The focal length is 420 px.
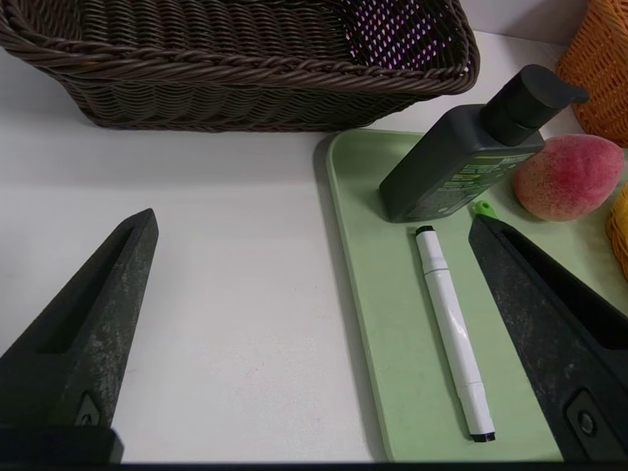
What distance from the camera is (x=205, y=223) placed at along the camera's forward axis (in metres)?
0.289

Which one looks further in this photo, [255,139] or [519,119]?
[255,139]

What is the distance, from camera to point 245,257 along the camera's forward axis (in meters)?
0.289

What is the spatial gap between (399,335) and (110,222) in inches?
8.32

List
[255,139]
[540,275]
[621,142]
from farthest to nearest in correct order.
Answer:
1. [621,142]
2. [255,139]
3. [540,275]

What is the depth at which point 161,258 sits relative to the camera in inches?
10.55

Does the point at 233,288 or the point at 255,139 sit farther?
the point at 255,139

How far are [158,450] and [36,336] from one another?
186mm

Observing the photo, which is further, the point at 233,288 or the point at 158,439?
the point at 233,288

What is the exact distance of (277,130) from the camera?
339 mm

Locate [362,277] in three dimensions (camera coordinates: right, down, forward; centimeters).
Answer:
(3.5, 3.1, 31.0)

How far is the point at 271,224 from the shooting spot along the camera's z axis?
307 mm

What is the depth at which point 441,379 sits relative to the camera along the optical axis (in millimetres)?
298

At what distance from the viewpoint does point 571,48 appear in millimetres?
505

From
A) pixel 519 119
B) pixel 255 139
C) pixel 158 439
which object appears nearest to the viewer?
pixel 158 439

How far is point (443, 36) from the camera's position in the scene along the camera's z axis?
314 mm

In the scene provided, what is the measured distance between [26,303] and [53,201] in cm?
6.8

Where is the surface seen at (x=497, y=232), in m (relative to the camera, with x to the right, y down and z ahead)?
(0.048, -0.001, 0.116)

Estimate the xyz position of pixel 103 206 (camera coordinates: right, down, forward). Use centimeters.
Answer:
(-14.0, -1.9, 26.9)

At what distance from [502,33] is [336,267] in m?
0.393

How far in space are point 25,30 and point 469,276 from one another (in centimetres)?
33.1

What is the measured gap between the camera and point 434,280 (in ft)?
1.043

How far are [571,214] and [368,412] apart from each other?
23.9cm
